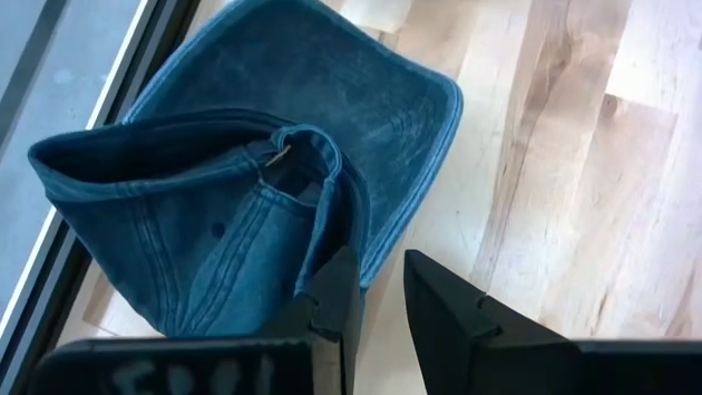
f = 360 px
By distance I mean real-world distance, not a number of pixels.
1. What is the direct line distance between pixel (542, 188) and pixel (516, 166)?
1.9 cm
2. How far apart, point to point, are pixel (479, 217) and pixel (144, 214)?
19.7 cm
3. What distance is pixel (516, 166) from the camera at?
21.7 cm
